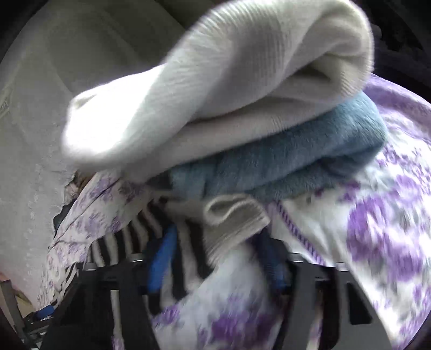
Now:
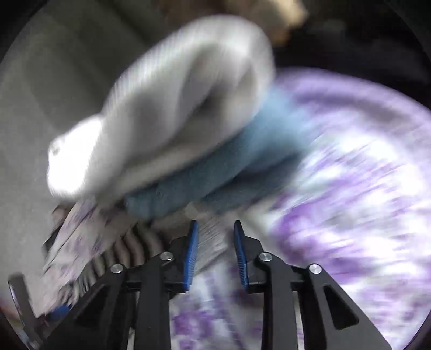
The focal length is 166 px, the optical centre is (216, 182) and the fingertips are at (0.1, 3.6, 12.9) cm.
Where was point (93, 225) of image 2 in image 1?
[111, 202]
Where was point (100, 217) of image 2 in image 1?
[120, 195]
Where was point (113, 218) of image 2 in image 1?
[137, 196]
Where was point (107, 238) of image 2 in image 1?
[127, 217]
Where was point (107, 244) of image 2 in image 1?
[125, 224]
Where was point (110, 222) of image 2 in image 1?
[131, 200]
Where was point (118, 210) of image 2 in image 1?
[145, 188]
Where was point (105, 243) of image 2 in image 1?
[124, 222]
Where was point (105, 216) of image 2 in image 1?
[126, 194]
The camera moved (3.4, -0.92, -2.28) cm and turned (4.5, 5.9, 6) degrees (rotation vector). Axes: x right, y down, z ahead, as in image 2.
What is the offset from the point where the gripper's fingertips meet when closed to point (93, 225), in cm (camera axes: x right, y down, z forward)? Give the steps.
Same point in image 1: (111, 202)
Lens distortion: too large to triangulate
Depth by eye ≈ 24.6 cm
Right of the camera ≈ -23.7 cm
Down from the camera ≈ 8.4 cm
From the fingertips = (right, down, depth) - fingertips = (-23.7, 8.4, 24.6) - (0.1, 3.6, 12.9) = (-23.8, 4.8, 11.7) cm
Between the fingers? no
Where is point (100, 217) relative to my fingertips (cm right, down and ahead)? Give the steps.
Same point in image 1: (120, 195)
Lens distortion: too large to triangulate
Depth by eye ≈ 24.4 cm
Right of the camera ≈ -21.2 cm
Down from the camera ≈ 6.5 cm
From the fingertips = (right, down, depth) - fingertips = (-21.2, 6.5, 24.4) - (0.1, 3.6, 12.9) = (-21.3, 2.9, 11.5) cm
Between the fingers? no
